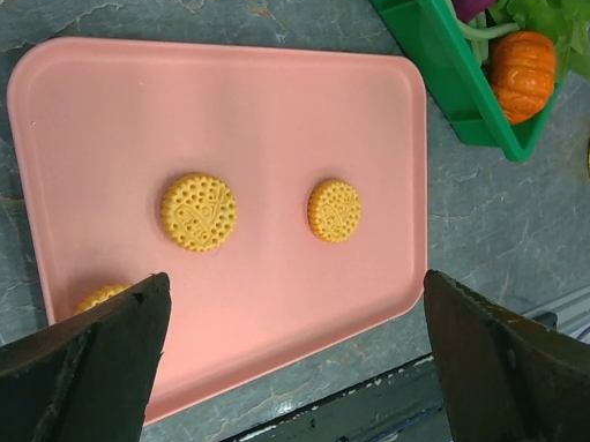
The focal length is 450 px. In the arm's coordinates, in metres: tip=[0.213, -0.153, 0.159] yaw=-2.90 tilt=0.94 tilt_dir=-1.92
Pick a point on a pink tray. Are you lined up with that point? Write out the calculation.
Pink tray: pixel (270, 96)
Spot straight below the gripper: (145, 232)
Error right in the picture ≈ 0.087 m
Error up in the picture ≈ 0.085 m
Picture right, in the arm's axes = (cos(yaw), sin(yaw)) = (cos(-2.90), sin(-2.90)) = (-0.971, -0.239)
Picture up, in the arm's axes = (-sin(yaw), cos(yaw)) = (0.239, -0.971)
Move = error right × picture right + error up × picture up = 0.087 × (-0.971, -0.239) + 0.085 × (0.239, -0.971) = (-0.064, -0.103) m
Target = tip + move = (0.213, -0.153) + (-0.064, -0.103) = (0.149, -0.256) m
Distance to move = √((-0.064)² + (-0.103)²) = 0.121 m
Lined up (within 0.02 m)? 0.121 ≥ 0.02, so no
